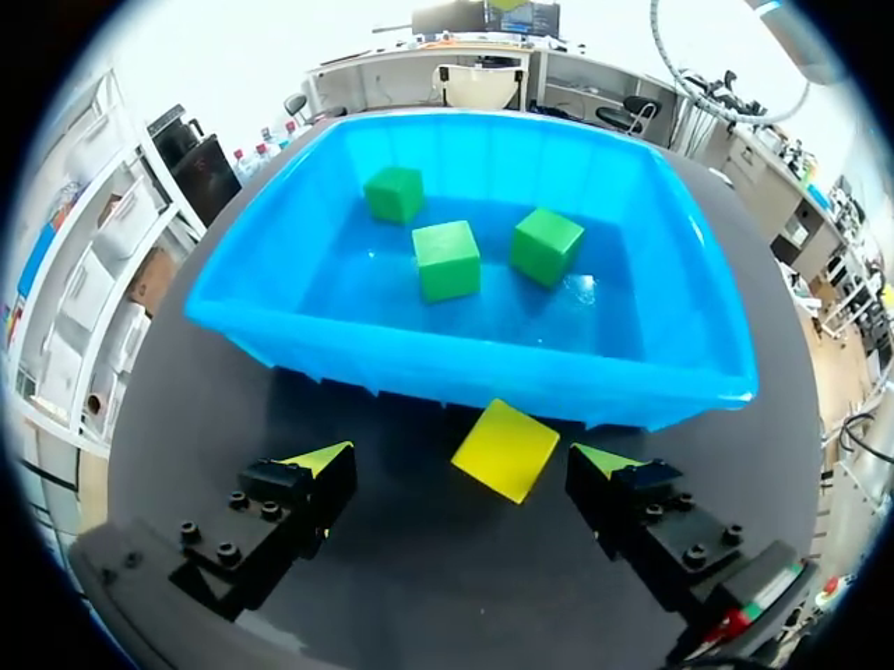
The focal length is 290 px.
Give me the range from the camera to the yellow cube @ <507, 447>.
a) 179 mm b) 100 mm
b
How wide is the small green plastic cube @ <449, 258>, for grasping purposes?
a) 58 mm b) 30 mm
b
How far into the scene is the small green plastic cube @ <449, 258>, counting from the camera?
a) 135 mm b) 72 mm
a
